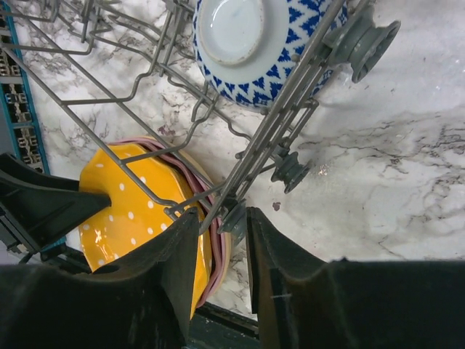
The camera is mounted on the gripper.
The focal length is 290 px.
The blue-and-white patterned bowl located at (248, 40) — how far ahead of the fingertips along the approach axis?
a. 20 cm
b. 2 cm
c. 4 cm
d. 9 cm
d. 9 cm
Can you see if the orange dotted plate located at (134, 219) is left of the fingertips?
a. Yes
b. No
a. Yes
tcp to the orange dotted plate along the approach axis, how far
a. 5 cm
b. 8 cm
b. 8 cm
Checking alignment with the blue-and-white patterned bowl: does the arm go left or right?
a. left
b. right
b. right
